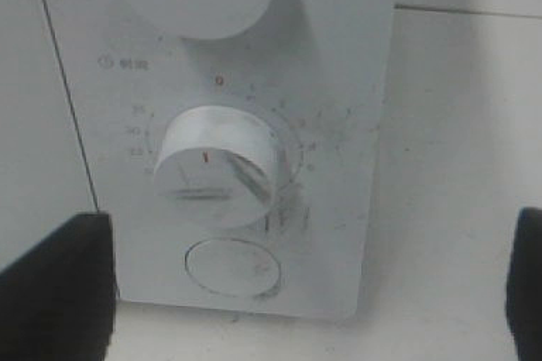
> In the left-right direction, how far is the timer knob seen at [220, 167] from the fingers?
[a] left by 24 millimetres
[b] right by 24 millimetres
[a]
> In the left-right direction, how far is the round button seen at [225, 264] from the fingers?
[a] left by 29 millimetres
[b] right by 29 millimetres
[a]
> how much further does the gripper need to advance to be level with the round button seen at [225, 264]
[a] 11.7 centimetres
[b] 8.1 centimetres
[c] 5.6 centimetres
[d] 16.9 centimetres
[a]
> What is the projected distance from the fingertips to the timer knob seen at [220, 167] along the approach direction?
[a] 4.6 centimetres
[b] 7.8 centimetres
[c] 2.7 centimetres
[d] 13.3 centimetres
[b]
